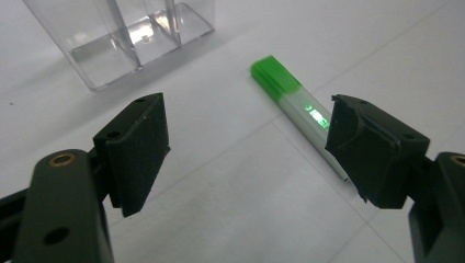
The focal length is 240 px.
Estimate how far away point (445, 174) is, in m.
0.064
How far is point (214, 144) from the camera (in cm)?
17.2
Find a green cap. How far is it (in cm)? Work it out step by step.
Position in the image: (275, 79)
Edges: (263, 87), (285, 68)
Apparent size = sqrt((285 - 263)**2 + (87 - 68)**2) = 29 px
Real size ~ 2.3 cm
Depth = focal length * real size / apparent size = 240 * 2.3 / 29 = 19.0 cm
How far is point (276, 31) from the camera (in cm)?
23.5
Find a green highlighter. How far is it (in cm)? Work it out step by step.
Position in the image: (307, 113)
Edges: (296, 125), (319, 104)
Apparent size = sqrt((319 - 296)**2 + (125 - 104)**2) = 31 px
Real size ~ 2.3 cm
Depth = focal length * real size / apparent size = 240 * 2.3 / 31 = 17.8 cm
